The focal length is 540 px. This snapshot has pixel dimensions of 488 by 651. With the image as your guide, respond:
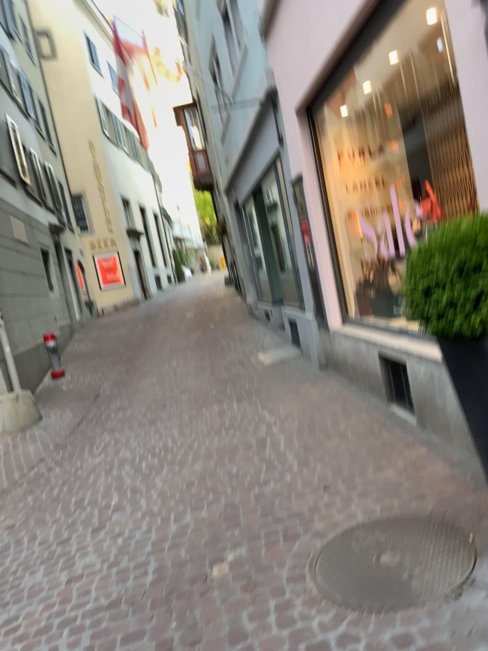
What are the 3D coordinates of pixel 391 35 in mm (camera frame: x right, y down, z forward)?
(935, -1777, 3420)

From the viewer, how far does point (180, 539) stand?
3.03 m

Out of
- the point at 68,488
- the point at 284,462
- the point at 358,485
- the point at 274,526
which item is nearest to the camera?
the point at 274,526

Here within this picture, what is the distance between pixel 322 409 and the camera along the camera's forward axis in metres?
4.60

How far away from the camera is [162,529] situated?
10.6ft

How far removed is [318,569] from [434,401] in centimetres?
135

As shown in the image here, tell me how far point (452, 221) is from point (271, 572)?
5.61 ft

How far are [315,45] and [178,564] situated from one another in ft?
11.9

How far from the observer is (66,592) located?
2.81 metres

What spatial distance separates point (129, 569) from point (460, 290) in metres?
2.21

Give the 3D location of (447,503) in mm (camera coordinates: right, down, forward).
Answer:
(1001, 905, 2660)

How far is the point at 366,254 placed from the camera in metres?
4.55

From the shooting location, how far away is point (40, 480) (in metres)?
4.92

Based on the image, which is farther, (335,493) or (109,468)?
(109,468)

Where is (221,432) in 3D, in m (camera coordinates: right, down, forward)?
(-0.19, 0.99, 4.71)

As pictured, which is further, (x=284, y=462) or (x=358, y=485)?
(x=284, y=462)

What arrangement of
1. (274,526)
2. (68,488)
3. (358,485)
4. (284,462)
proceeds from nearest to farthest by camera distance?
1. (274,526)
2. (358,485)
3. (284,462)
4. (68,488)

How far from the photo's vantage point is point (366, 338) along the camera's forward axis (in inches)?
176

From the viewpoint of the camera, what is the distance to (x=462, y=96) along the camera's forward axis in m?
2.31

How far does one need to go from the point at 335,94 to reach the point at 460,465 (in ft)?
10.2

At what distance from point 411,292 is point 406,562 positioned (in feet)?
3.89

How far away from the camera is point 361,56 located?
386 cm
